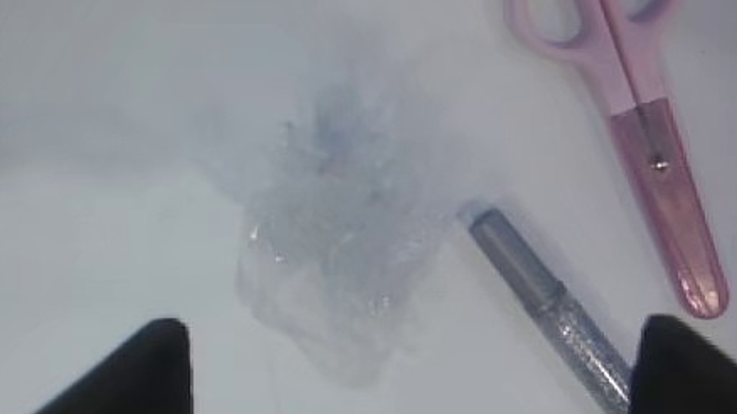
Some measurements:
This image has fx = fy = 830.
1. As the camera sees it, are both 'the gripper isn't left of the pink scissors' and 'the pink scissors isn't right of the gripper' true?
No.
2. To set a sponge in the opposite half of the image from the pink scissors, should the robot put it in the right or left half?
Left.
